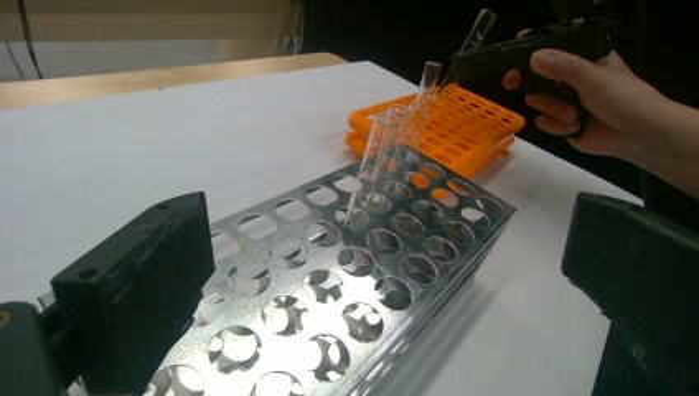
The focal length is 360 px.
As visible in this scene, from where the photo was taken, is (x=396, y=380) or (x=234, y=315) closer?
(x=234, y=315)

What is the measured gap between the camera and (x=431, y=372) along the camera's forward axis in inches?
8.68

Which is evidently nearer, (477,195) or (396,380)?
(396,380)

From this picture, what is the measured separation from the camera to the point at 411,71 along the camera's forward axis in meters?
1.320

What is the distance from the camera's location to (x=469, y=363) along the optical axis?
231 millimetres

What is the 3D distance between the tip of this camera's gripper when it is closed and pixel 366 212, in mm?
100

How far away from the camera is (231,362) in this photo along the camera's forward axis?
12.8 centimetres

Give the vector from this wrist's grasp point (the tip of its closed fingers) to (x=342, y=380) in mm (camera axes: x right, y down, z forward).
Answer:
(-13, 66, 21)

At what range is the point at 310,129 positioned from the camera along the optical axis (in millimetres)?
428

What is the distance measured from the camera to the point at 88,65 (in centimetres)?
145.9

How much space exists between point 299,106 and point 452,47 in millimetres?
901

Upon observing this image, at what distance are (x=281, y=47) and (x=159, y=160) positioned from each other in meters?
1.711

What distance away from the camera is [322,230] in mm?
191

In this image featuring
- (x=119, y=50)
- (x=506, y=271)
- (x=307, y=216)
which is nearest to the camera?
(x=307, y=216)

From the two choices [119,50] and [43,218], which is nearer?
[43,218]

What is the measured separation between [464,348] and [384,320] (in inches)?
4.46

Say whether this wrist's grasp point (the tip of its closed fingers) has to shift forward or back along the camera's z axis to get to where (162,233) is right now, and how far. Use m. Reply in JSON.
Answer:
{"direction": "back", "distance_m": 0.043}

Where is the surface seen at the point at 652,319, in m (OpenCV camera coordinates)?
(0.058, 0.023, 0.068)

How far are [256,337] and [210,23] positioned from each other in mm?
1841

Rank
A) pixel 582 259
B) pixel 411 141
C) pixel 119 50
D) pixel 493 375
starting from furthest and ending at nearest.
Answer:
pixel 119 50, pixel 411 141, pixel 493 375, pixel 582 259

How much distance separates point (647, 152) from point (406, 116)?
0.259 metres

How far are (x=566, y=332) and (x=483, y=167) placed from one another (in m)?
0.232

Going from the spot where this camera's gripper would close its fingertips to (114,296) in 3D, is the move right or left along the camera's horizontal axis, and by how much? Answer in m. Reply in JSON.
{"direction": "left", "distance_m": 0.047}

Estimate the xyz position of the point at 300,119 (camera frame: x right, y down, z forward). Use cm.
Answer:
(-6.0, -9.7, 44.2)

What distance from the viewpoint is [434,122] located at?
410mm

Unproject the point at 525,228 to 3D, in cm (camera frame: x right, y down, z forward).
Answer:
(18.1, 3.1, 36.7)

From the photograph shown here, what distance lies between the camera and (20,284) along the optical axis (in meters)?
0.205
